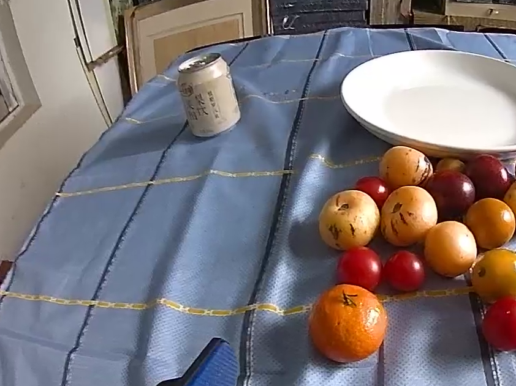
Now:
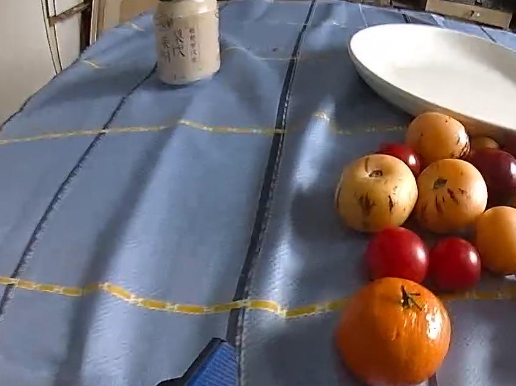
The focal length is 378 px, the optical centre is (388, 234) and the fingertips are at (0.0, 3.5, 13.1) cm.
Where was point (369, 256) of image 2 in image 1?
[338, 269]
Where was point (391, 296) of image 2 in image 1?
[337, 297]
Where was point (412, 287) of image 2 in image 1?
[355, 290]
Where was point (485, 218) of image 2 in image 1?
[430, 233]
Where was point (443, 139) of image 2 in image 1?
[405, 169]
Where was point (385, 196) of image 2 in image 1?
[347, 224]
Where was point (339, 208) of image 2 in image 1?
[321, 234]
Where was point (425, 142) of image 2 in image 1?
[391, 174]
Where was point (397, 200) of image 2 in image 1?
[357, 227]
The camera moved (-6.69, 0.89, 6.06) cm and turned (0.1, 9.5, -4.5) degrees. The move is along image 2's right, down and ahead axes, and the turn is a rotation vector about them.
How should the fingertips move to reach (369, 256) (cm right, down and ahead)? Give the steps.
Same point in image 1: (338, 269)
Lens distortion: small
Corrected for the turn = (338, 269) rotated by (-0.1, -9.5, 4.5) degrees = (269, 264)
Shift in x = 269 - 369 = -100 px
Pixels from centre = 269 - 388 = -119 px
Depth = (focal length · move right - pixels from centre · move ahead) / shift = (378 · (-6.69) - (-119) · 6.06) / (-100) = (-2528.82 - (-721.14)) / (-100) = -1807.68 / (-100) = 18.1 cm
Right of the camera = (x - centre x) · depth / focal length = (369 - 388) · 18.1 / 378 = -0.9 cm
Down from the camera = (y - centre y) · depth / focal length = (256 - 234) · 18.1 / 378 = 1.1 cm
From the fingertips = (right, down, depth) - fingertips = (-0.9, 1.1, 18.1) - (0.0, 3.5, 13.1) = (-0.9, -2.4, 5.0) cm
Would closing now pinch that exact spot? no
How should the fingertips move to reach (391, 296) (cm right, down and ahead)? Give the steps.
Same point in image 1: (337, 297)
Lens distortion: small
Corrected for the turn = (337, 297) rotated by (-0.1, -9.5, 4.5) degrees = (266, 293)
Shift in x = 266 - 391 = -125 px
Pixels from centre = 266 - 388 = -122 px
Depth = (focal length · move right - pixels from centre · move ahead) / shift = (378 · (-6.69) - (-122) · 6.06) / (-125) = (-2528.82 - (-739.32)) / (-125) = -1789.5 / (-125) = 14.3 cm
Right of the camera = (x - centre x) · depth / focal length = (391 - 388) · 14.3 / 378 = 0.1 cm
Down from the camera = (y - centre y) · depth / focal length = (296 - 234) · 14.3 / 378 = 2.3 cm
From the fingertips = (right, down, depth) - fingertips = (0.1, 2.3, 14.3) - (0.0, 3.5, 13.1) = (0.1, -1.2, 1.2) cm
Would closing now pinch that exact spot? maybe
